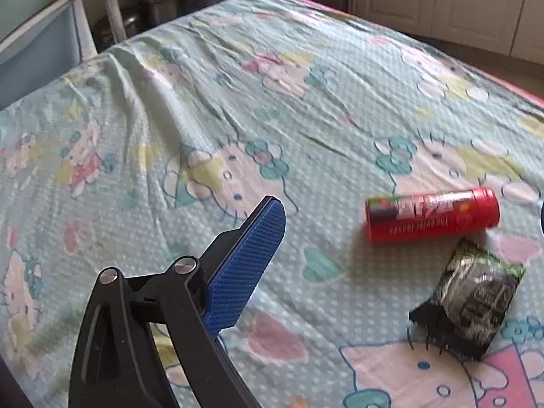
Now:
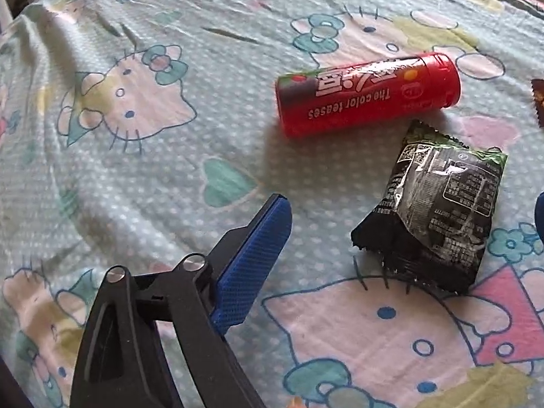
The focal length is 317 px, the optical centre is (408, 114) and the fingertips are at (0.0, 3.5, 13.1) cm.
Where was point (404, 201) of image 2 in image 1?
[448, 297]
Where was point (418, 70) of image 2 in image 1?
[469, 204]
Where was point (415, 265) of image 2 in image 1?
[448, 338]
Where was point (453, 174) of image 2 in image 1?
[484, 281]
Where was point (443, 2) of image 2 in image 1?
[499, 129]
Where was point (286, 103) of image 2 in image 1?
[373, 221]
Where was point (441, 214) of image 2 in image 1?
[471, 307]
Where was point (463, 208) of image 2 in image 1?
[486, 305]
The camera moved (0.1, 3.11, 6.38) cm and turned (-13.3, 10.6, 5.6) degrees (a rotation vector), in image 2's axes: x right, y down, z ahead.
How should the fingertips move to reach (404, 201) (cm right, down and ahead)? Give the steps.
In image 1: (448, 297)
Lens distortion: too large to triangulate
Depth by eye ≈ 12.0 cm
Right of the camera = (x - centre x) × depth / focal length = (404 - 408) × 12.0 / 317 = -0.2 cm
Down from the camera = (y - centre y) × depth / focal length = (201 - 114) × 12.0 / 317 = 3.3 cm
Offset = (right, down, depth) - fingertips = (-0.2, 3.3, 12.0) - (0.0, 3.5, 13.1) = (-0.2, -0.2, -1.1) cm
Between the fingers? yes
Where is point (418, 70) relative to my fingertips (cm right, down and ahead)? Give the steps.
In image 1: (469, 204)
Lens distortion: too large to triangulate
Depth by eye ≈ 15.7 cm
Right of the camera = (x - centre x) × depth / focal length = (418 - 408) × 15.7 / 317 = 0.5 cm
Down from the camera = (y - centre y) × depth / focal length = (70 - 114) × 15.7 / 317 = -2.2 cm
Offset = (right, down, depth) - fingertips = (0.5, -2.2, 15.7) - (0.0, 3.5, 13.1) = (0.5, -5.7, 2.6) cm
Between the fingers? no
